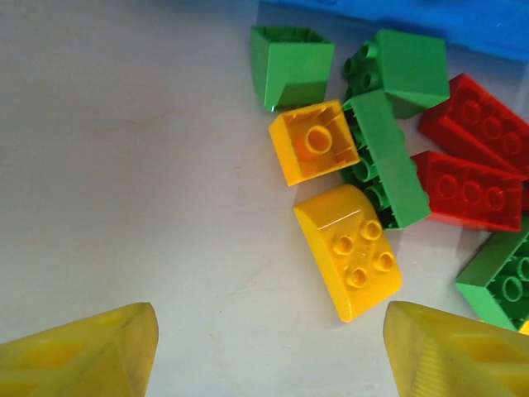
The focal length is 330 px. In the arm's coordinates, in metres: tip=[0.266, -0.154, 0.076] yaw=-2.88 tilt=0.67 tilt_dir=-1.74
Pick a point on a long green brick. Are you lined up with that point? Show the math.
Long green brick: at (384, 157)
Where the gripper would land if lowered straight down: (229, 292)
Gap right in the picture ≈ 0.065 m
Gap up in the picture ≈ 0.060 m
Picture right, in the arm's axes = (cos(yaw), sin(yaw)) = (cos(-2.88), sin(-2.88)) = (-0.966, -0.259)
Picture up, in the arm's axes = (-sin(yaw), cos(yaw)) = (0.259, -0.966)
Move = gap right · picture right + gap up · picture up = 0.065 · (-0.966, -0.259) + 0.060 · (0.259, -0.966) = (-0.047, -0.075) m
New position = tip + move = (0.266, -0.154) + (-0.047, -0.075) = (0.219, -0.229) m
Distance to move = √((-0.047)² + (-0.075)²) = 0.089 m
Lined up (within 0.02 m)? 0.089 ≥ 0.02, so no
